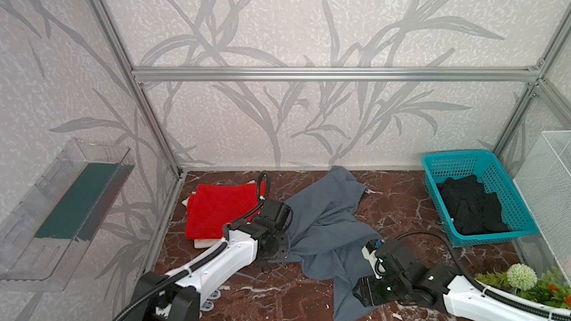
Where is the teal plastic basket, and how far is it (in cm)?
(477, 201), 110.8 cm
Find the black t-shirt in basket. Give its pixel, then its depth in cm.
(459, 200), 107.4 cm
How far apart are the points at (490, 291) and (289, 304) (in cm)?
54.0
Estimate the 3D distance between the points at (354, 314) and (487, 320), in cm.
41.1
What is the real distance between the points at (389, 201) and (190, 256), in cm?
68.2
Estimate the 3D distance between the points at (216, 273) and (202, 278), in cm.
3.5
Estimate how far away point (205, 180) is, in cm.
121.2
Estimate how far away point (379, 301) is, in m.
0.738
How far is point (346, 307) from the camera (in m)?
0.897
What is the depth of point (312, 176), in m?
1.224
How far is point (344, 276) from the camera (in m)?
0.926
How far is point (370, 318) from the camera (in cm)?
88.3
